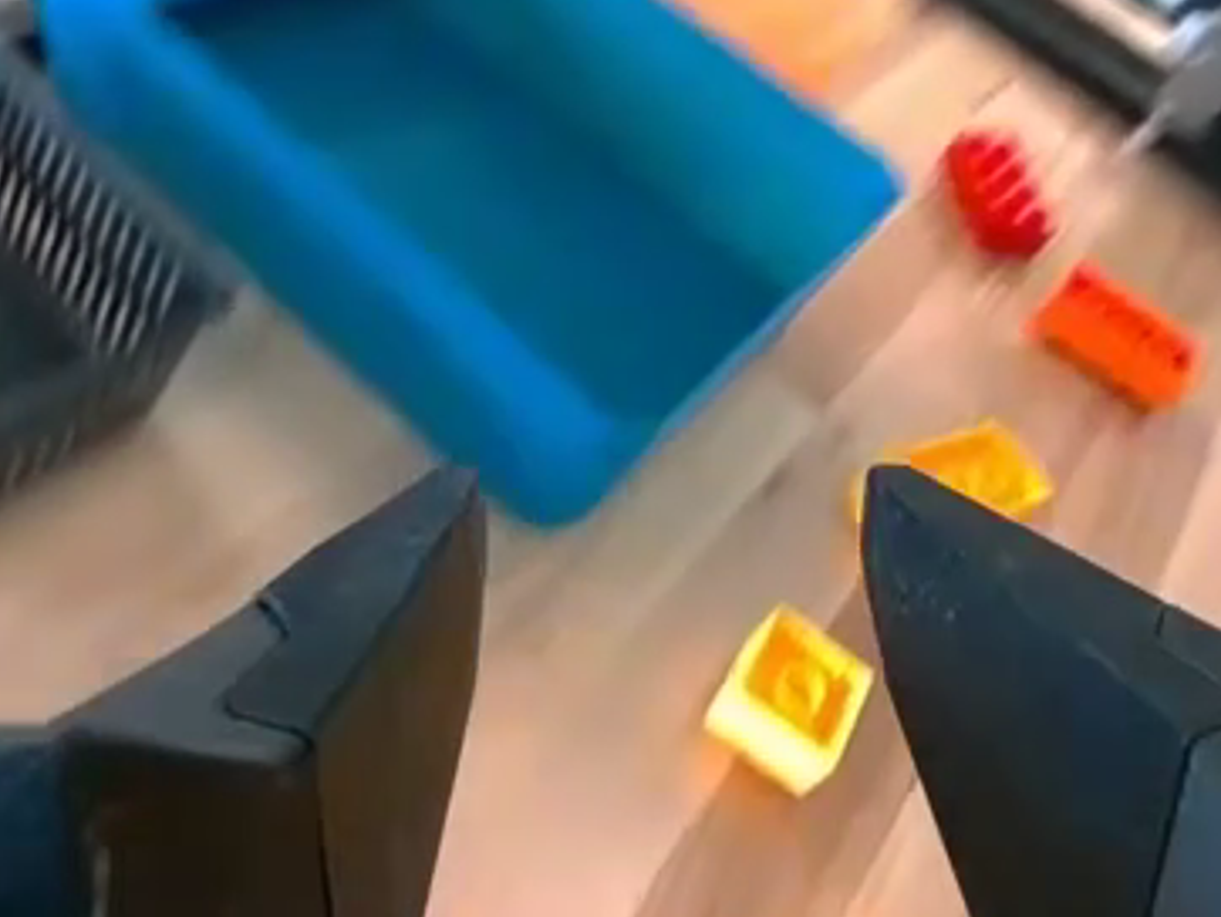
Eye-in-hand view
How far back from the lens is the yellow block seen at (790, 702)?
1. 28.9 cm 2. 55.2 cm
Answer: 1
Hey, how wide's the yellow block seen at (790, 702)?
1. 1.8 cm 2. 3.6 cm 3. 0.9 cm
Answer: 2
